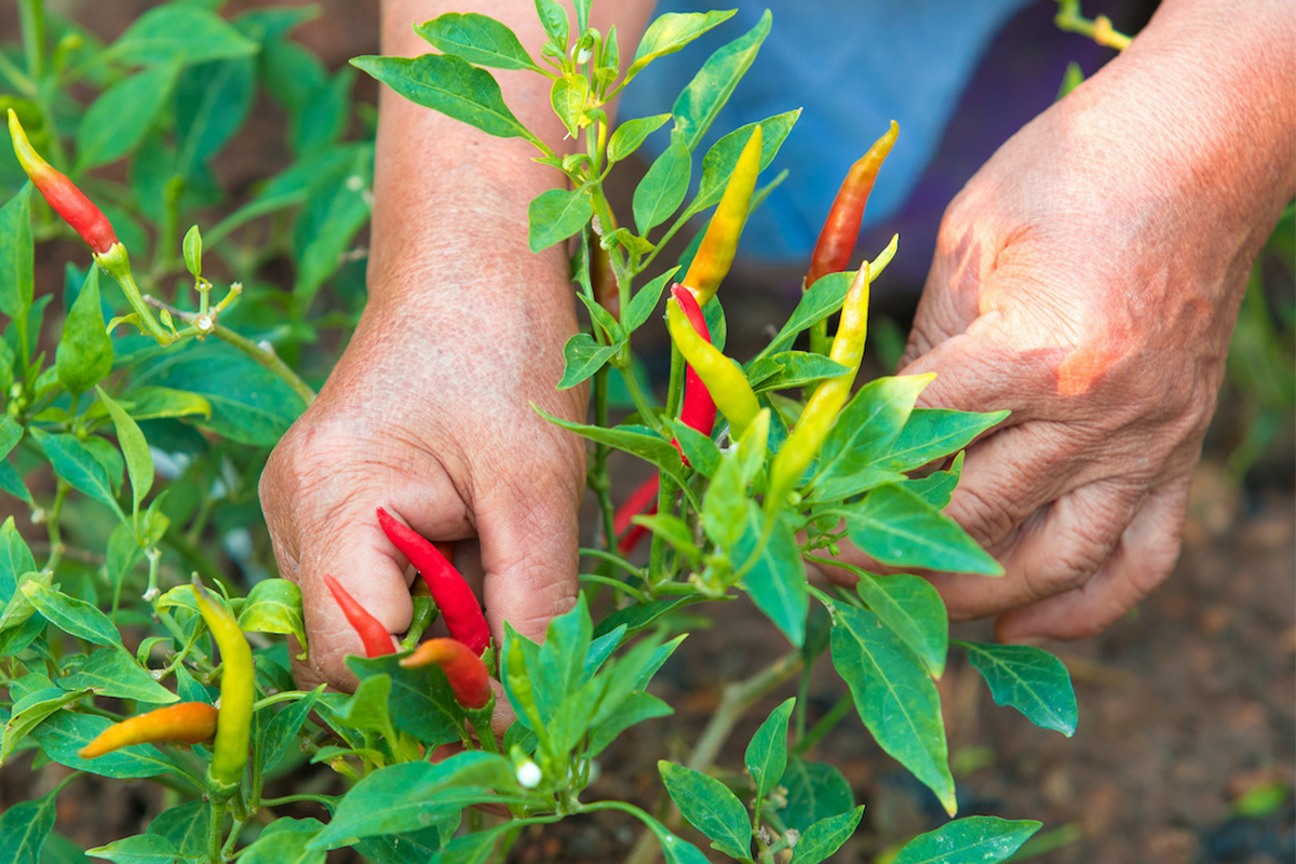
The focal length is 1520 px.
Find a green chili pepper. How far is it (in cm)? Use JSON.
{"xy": [229, 697], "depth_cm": 38.6}
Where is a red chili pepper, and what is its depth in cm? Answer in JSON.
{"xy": [848, 212], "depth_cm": 46.0}
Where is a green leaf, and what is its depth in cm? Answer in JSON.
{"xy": [416, 797], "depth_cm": 35.6}
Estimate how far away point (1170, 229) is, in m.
0.500
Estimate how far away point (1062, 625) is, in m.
0.620
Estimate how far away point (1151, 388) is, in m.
0.507
